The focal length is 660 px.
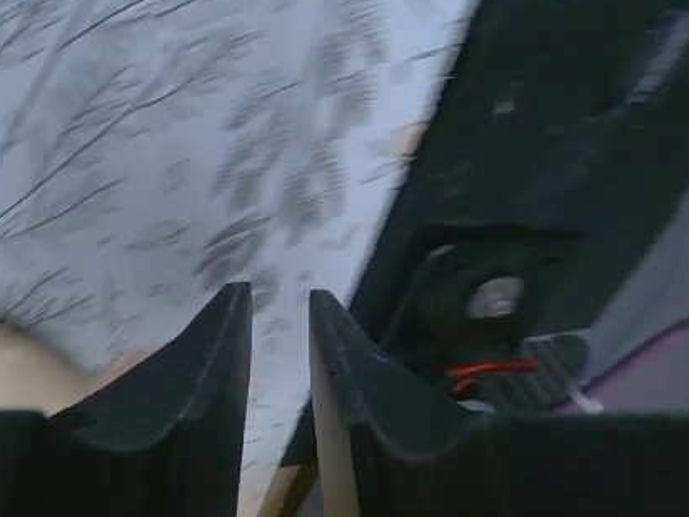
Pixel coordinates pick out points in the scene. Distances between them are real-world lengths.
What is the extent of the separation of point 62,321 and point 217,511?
0.09 meters

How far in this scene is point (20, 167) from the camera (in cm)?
13.0

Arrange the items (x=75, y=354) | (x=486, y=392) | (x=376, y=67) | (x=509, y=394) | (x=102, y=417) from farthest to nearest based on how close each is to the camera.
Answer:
(x=509, y=394), (x=486, y=392), (x=75, y=354), (x=376, y=67), (x=102, y=417)

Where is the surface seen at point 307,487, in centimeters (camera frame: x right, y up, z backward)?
(-1.6, -9.8, -28.4)

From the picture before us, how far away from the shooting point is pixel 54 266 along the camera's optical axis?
150mm

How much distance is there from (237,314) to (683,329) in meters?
0.27

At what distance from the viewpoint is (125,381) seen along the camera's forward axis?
89 millimetres

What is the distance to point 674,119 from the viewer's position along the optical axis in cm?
21.2

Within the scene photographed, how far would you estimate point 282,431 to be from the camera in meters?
0.24

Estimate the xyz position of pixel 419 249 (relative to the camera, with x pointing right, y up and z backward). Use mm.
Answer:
(23, 3, -206)

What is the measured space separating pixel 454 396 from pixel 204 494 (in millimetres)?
186

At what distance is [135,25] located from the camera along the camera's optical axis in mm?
120

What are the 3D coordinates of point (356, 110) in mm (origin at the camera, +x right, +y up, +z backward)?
(3, 36, -157)

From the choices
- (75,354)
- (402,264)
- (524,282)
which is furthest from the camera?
(524,282)

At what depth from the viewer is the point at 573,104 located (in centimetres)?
18.9

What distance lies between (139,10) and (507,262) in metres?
0.15

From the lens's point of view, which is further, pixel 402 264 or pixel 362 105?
pixel 402 264

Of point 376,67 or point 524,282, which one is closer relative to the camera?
point 376,67

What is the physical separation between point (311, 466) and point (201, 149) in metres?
0.17

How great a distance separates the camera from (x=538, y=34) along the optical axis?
0.17 metres

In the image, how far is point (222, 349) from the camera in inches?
4.09

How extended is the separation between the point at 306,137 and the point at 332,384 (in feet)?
0.25
